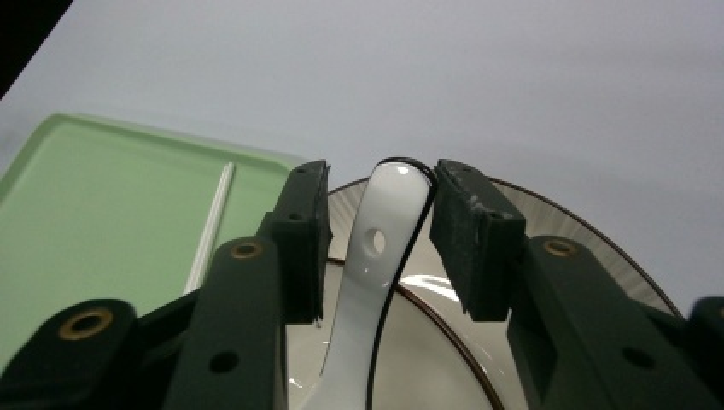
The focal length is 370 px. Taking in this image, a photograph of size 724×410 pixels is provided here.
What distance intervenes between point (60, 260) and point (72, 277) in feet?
0.097

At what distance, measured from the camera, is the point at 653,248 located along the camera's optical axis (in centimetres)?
13.6

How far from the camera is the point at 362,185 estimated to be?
6.43 inches

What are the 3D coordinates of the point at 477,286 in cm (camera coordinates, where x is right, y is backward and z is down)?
(2.5, -8.0, 1.8)

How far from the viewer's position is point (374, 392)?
154 millimetres

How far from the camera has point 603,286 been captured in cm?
6.4

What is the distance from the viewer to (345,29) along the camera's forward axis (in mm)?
258

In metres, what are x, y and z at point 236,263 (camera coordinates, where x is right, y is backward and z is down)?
(-0.023, -0.069, 0.011)

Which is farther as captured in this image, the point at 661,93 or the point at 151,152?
the point at 151,152

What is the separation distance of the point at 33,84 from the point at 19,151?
0.545 ft

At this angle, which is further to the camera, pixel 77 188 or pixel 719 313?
pixel 77 188

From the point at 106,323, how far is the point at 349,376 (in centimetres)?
6.6

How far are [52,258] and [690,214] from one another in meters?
0.406

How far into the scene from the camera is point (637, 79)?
0.161m

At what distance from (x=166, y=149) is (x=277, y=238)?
10.06 inches

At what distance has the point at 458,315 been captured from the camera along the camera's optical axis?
15.1 cm

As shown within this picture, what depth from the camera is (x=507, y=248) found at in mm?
77

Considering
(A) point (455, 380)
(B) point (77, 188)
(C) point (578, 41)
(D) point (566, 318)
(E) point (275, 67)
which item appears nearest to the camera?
(D) point (566, 318)

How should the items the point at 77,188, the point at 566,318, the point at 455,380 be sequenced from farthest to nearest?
the point at 77,188, the point at 455,380, the point at 566,318

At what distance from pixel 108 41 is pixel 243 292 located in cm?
51.1

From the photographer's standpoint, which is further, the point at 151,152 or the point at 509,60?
the point at 151,152

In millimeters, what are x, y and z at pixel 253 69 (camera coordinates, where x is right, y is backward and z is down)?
(-83, -287, -105)

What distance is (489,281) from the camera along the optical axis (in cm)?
8.0
